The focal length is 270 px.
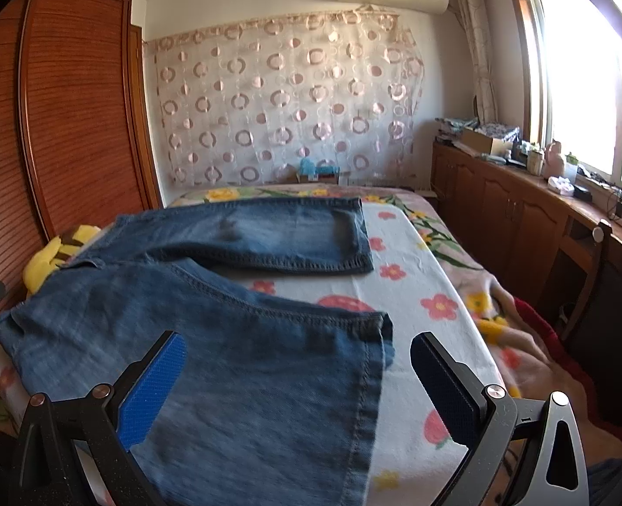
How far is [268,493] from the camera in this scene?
6.3cm

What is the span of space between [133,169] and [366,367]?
1581 mm

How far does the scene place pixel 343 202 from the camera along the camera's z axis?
0.951 ft

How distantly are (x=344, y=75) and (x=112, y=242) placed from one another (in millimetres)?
2082

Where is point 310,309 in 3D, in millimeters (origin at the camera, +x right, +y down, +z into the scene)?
(0, 28, 135)

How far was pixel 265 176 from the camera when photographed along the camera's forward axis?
2167 millimetres

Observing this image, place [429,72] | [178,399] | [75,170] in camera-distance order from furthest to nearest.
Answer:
[429,72], [75,170], [178,399]

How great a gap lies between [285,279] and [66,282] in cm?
16.7

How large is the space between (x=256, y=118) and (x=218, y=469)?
2.233m

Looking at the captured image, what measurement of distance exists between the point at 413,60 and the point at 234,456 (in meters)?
2.367

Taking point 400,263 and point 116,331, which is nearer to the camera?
point 116,331

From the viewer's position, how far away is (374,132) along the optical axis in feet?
6.367

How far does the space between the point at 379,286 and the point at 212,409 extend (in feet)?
0.403

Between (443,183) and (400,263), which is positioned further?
(443,183)

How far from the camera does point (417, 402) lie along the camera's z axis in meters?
0.099

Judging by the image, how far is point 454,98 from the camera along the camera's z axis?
68.94 inches

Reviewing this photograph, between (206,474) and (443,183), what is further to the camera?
(443,183)

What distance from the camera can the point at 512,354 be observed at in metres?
0.381

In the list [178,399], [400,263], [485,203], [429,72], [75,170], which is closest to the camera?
[178,399]

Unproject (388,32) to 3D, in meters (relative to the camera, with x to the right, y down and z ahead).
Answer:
(0.621, -1.693, 1.563)

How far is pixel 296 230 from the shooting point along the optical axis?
240mm

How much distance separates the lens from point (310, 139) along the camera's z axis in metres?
2.030

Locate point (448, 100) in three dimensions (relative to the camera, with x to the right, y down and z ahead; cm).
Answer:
(111.8, -122.0, 176.7)
